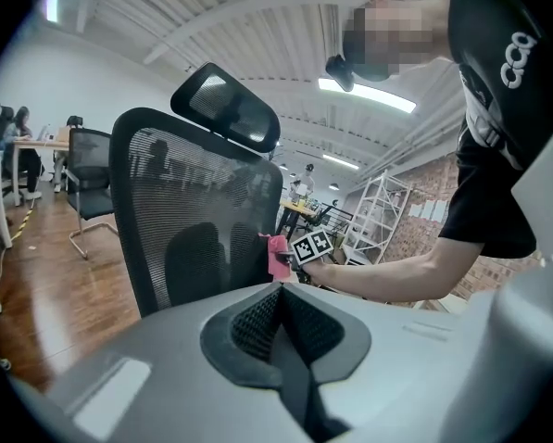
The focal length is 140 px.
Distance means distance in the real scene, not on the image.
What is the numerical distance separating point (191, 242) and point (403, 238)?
102.77 inches

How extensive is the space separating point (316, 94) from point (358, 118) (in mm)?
1072

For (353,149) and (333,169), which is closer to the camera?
(353,149)

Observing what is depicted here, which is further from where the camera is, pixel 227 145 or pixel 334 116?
pixel 334 116

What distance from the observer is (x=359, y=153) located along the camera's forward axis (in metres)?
3.07

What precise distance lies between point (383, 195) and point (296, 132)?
9.027 feet

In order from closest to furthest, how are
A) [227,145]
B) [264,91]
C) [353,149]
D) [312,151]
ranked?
[227,145]
[264,91]
[353,149]
[312,151]

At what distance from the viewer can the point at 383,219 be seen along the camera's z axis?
8.023 feet

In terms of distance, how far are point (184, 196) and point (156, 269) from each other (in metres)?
0.15

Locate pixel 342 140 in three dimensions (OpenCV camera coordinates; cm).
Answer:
(166.0, -205.1, 303.3)

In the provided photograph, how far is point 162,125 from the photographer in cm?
19.3

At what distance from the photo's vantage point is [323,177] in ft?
15.41

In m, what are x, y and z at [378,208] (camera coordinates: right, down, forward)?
(2.027, -0.239, 2.410)

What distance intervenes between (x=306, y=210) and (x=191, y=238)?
6.020ft

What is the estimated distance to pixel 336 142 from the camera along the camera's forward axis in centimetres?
310.2

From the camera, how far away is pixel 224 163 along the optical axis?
0.34 m

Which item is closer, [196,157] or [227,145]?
[196,157]

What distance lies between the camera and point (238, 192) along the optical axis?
14.89 inches

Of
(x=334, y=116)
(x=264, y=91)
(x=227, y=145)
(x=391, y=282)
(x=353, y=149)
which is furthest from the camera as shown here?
(x=353, y=149)

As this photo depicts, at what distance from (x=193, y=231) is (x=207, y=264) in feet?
0.29

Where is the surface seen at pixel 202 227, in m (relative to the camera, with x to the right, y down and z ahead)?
(-0.167, 0.014, 0.295)

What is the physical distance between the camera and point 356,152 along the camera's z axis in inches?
129.29

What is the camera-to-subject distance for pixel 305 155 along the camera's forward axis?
4539 mm
